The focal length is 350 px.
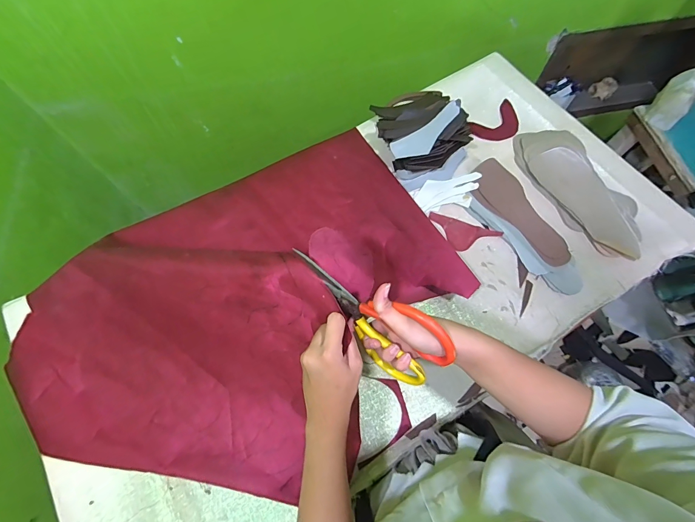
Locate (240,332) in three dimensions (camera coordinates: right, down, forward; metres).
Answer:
(-0.156, 0.105, 0.507)

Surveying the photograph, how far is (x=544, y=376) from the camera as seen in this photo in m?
0.36

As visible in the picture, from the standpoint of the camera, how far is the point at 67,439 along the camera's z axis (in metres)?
0.55

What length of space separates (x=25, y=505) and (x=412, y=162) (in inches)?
45.47

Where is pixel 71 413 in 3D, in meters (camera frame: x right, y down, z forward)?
(-0.448, 0.248, 0.563)

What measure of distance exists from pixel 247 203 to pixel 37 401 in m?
0.49

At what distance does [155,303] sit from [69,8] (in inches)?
29.41

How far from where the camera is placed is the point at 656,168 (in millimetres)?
922

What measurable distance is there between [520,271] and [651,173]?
63.7 cm

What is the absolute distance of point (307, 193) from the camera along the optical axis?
0.73m

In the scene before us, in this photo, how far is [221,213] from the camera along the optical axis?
28.35 inches

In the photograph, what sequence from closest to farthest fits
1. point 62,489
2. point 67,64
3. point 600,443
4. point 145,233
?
point 600,443
point 62,489
point 145,233
point 67,64

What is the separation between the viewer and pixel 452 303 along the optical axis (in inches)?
25.10

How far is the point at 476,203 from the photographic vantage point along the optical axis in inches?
27.61

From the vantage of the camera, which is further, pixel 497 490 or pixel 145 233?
pixel 145 233

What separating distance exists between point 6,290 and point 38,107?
0.54 metres

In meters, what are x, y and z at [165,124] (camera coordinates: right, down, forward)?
(-0.596, -0.446, 1.136)

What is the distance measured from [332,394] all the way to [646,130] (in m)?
1.09

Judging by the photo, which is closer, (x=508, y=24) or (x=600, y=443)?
(x=600, y=443)

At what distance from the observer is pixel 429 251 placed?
62.4 centimetres

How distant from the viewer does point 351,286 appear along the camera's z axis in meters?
0.42

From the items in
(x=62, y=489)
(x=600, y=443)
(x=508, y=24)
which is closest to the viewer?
(x=600, y=443)

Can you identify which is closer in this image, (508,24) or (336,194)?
(336,194)
